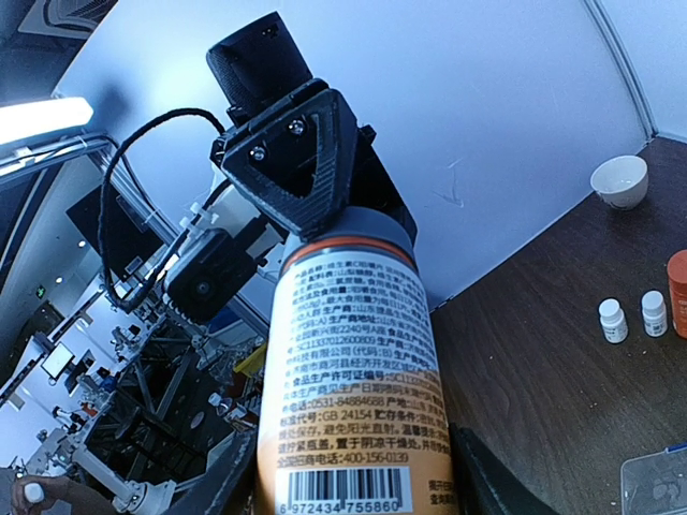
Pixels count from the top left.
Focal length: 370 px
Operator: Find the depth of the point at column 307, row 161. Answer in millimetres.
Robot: I'd say 163 millimetres.
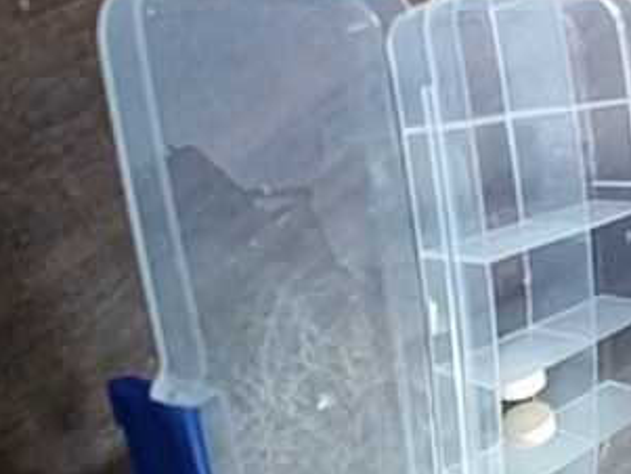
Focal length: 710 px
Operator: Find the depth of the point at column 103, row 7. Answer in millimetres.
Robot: I'd say 107 millimetres.
